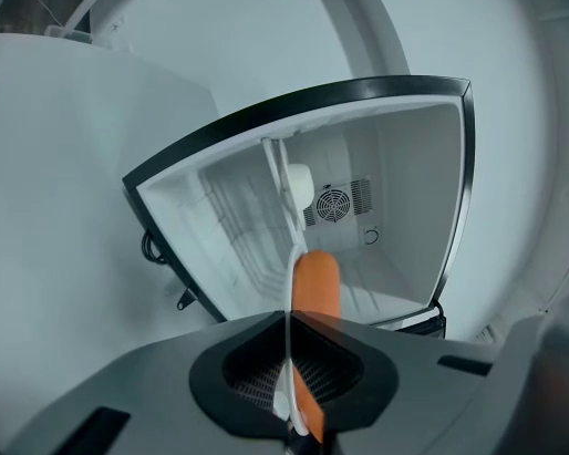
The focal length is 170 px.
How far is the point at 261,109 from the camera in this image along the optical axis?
0.451 ft

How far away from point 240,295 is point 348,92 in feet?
1.316

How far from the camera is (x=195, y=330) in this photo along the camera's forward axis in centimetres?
27.5

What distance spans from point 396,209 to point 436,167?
0.168 metres

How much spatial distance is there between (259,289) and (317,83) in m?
0.766

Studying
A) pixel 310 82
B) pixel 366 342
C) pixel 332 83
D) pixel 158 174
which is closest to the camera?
pixel 366 342

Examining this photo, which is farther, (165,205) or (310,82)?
(310,82)

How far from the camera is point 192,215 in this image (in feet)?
0.892

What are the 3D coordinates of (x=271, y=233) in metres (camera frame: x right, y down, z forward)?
(-0.034, 0.015, 0.446)

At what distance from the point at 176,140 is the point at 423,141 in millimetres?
498

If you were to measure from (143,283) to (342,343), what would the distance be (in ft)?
0.948

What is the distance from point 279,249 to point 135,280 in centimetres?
34.6

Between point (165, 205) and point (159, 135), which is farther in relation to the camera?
point (159, 135)

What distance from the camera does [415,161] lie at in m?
0.223

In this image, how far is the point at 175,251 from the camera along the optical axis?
0.227 metres

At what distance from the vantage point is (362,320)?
0.298 m

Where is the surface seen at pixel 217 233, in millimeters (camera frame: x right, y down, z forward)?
(-140, 11, 336)

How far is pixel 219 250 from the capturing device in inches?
12.97

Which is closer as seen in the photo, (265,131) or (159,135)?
(265,131)

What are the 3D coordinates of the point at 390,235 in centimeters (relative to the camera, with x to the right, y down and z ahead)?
(27.9, 1.9, 39.8)

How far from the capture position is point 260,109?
0.138 m

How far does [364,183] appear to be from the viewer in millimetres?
366

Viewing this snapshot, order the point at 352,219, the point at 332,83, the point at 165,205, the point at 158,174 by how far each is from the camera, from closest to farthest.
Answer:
1. the point at 332,83
2. the point at 158,174
3. the point at 165,205
4. the point at 352,219
